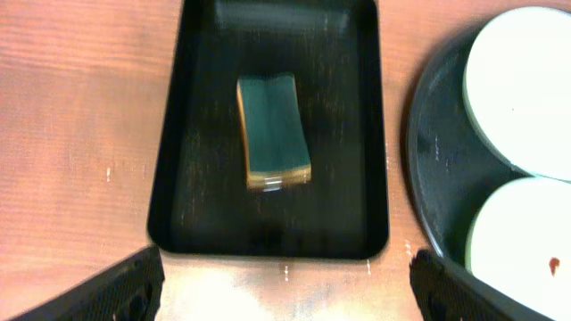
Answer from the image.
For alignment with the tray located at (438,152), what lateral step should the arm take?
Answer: I need to move sideways to line up with the tray, and the move is 15.2 cm to the right.
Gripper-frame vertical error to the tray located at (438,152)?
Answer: The TCP, moving up or down in the end effector's frame to center on the tray located at (438,152), needs to go 4.8 cm down.
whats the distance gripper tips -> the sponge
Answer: The gap between the jaw tips and the sponge is about 17.0 cm.
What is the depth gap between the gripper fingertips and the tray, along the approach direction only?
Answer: Depth-wise, along the approach, the tray lies in front of the fingers by 19.4 cm.
